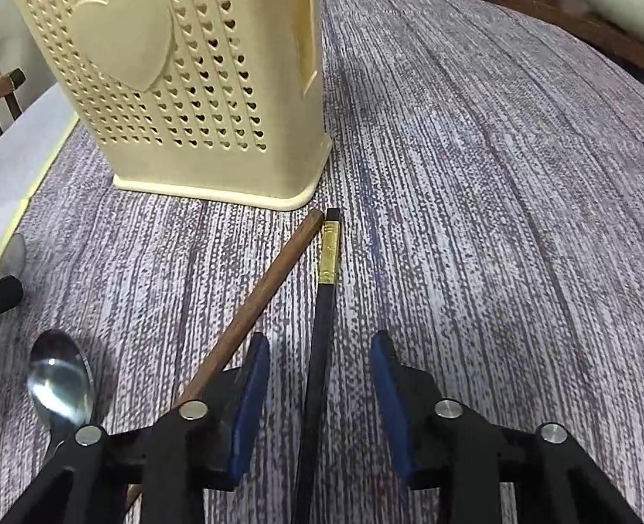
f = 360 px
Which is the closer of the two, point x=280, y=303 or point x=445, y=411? Point x=445, y=411
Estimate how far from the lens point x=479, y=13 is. Around 0.342m
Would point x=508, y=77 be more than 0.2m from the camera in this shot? Yes
